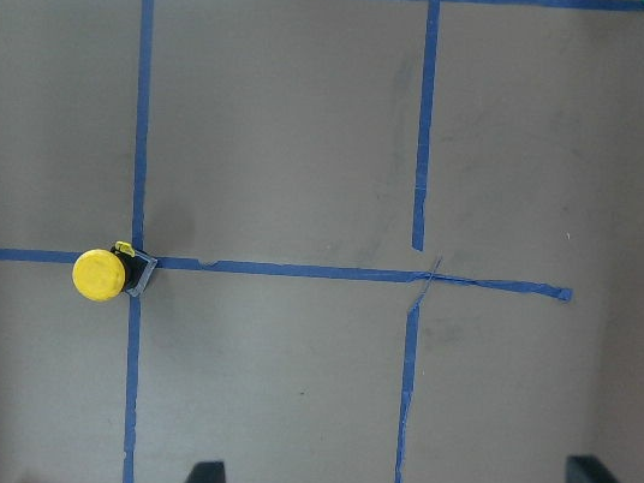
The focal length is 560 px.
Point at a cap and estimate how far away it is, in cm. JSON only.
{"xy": [99, 269], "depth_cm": 41.2}
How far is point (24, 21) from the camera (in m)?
0.482
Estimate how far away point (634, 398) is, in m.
0.483
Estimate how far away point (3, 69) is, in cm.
48.5
